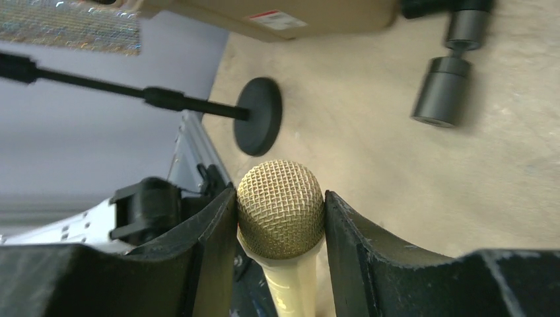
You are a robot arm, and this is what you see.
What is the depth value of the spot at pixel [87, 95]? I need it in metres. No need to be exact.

0.53m

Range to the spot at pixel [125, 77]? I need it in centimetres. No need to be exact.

54cm

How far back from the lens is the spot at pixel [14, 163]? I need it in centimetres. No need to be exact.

53cm

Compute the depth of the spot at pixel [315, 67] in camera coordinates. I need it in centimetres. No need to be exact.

32cm

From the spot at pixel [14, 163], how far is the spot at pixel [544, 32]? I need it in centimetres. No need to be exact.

76cm

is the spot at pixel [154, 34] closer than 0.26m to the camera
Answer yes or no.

no

